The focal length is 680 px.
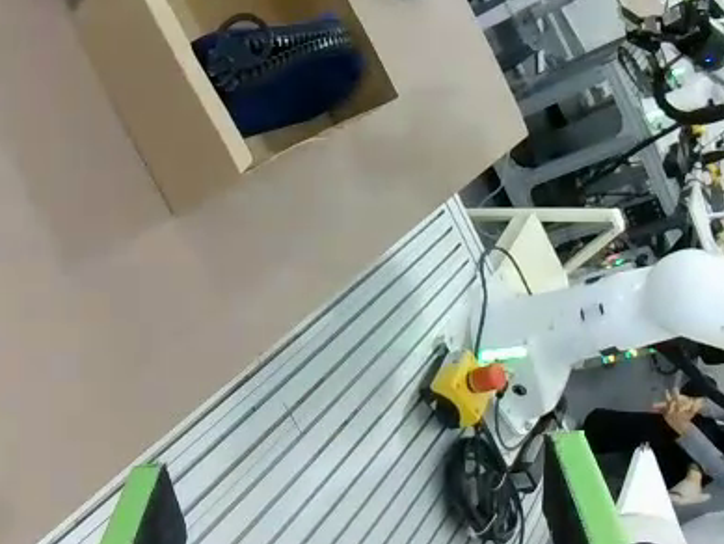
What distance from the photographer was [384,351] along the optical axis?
2.833 feet

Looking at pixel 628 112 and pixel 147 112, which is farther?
pixel 628 112

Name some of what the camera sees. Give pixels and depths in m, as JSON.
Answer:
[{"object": "box", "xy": [153, 95], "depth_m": 0.462}, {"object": "pouch", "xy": [281, 66], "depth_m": 0.486}]

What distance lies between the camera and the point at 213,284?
51.8cm

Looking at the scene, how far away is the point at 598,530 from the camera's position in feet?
0.329

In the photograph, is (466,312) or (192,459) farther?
(466,312)

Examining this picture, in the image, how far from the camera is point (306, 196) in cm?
62.3

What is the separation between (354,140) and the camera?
2.299ft

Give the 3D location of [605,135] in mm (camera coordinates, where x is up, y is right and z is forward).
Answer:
(549, 981, 2568)

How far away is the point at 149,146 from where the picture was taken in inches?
19.13

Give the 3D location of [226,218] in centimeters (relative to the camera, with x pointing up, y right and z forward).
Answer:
(4.3, -11.1, 54.4)

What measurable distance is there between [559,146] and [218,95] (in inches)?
96.34

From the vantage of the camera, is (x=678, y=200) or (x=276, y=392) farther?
(x=678, y=200)

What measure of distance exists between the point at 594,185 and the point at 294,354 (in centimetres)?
220.8

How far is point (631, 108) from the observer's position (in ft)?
7.608

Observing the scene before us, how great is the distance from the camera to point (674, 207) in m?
2.380

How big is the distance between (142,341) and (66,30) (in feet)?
0.799

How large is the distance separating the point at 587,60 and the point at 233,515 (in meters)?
2.336
